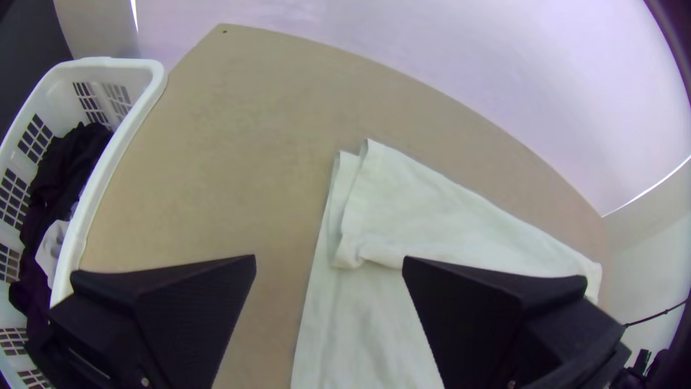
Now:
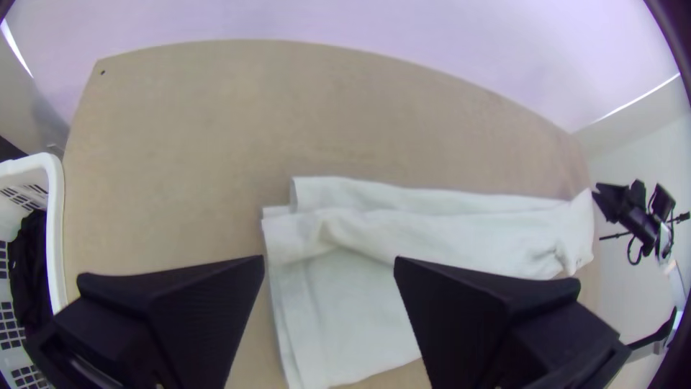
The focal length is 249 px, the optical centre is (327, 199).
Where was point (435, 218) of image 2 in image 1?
[470, 214]
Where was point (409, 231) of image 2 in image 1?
[449, 213]
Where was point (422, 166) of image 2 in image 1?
[466, 173]
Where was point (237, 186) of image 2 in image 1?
[325, 130]
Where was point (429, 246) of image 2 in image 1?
[463, 233]
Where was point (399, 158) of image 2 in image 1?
[448, 160]
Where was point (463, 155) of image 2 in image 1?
[499, 180]
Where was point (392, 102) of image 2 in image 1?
[449, 123]
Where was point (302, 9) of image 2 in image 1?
[392, 45]
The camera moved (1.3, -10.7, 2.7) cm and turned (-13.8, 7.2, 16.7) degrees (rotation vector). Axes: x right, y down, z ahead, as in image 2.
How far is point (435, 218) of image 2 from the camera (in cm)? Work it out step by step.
Same point in image 1: (470, 214)
Lens distortion: too large to triangulate
Estimated depth ≈ 23.4 cm
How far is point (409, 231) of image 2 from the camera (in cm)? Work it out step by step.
Same point in image 1: (449, 213)
Lens distortion: too large to triangulate
Estimated depth ≈ 22.2 cm
